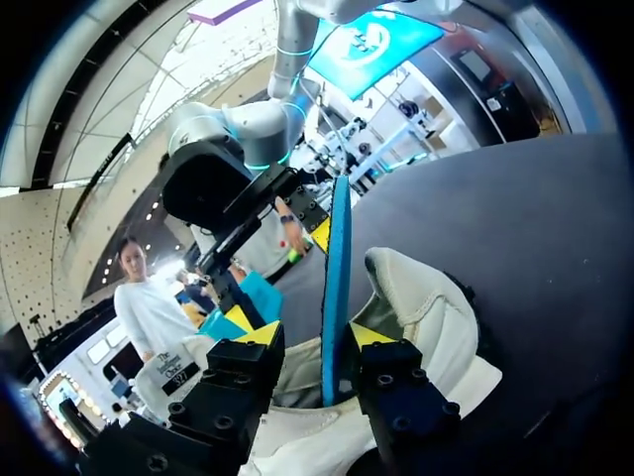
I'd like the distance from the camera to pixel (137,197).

Roughly 432.2 centimeters.

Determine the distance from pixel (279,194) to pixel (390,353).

Around 15.0 centimeters.

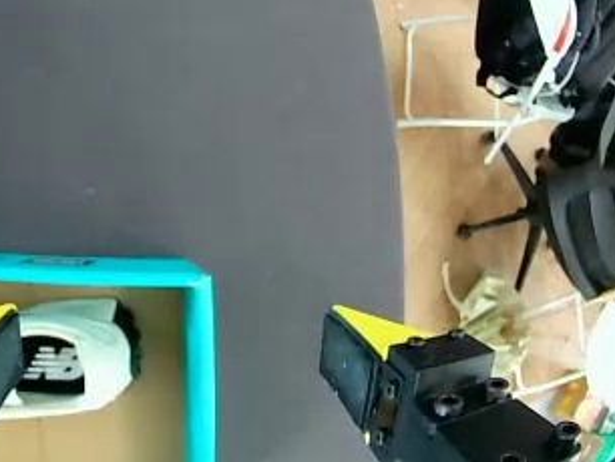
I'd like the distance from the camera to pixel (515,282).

Roughly 153.4 centimeters.

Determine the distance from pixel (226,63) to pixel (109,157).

Around 15.3 centimeters.

